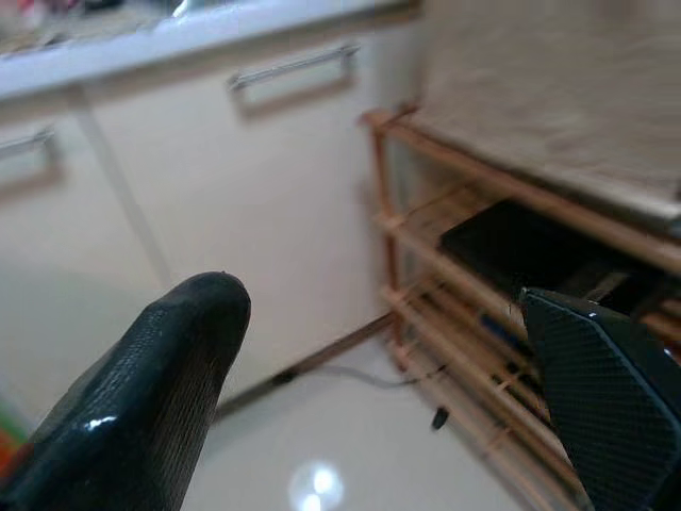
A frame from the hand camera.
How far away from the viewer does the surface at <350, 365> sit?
Roughly 1033 millimeters

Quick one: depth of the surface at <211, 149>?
Roughly 614 millimeters

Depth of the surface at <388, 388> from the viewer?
Roughly 976 millimeters

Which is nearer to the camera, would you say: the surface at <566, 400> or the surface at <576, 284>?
The surface at <566, 400>

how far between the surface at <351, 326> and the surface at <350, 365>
Roughly 118 millimeters

